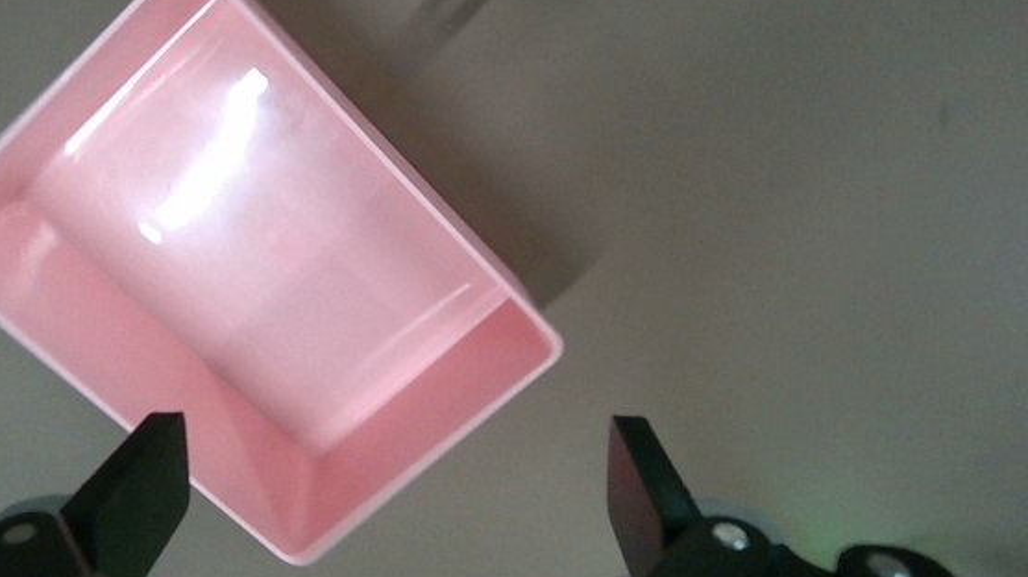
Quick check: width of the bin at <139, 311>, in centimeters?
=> 32.2 centimeters
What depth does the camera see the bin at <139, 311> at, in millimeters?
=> 528 millimeters
